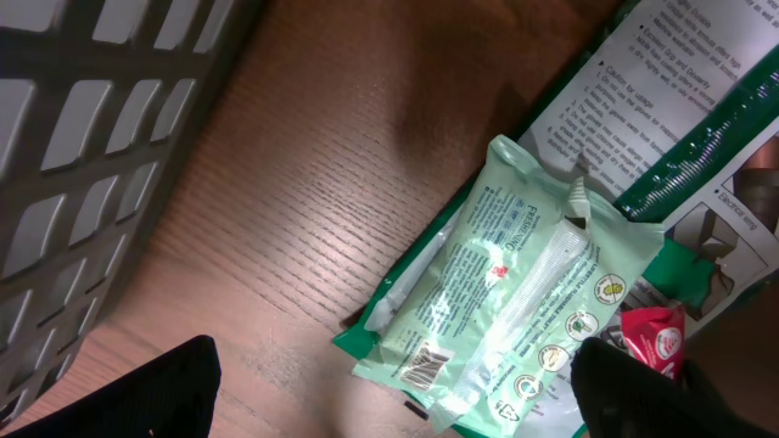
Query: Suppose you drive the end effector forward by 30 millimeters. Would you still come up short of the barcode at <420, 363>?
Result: yes
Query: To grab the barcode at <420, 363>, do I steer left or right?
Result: right
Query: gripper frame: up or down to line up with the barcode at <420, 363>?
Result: down
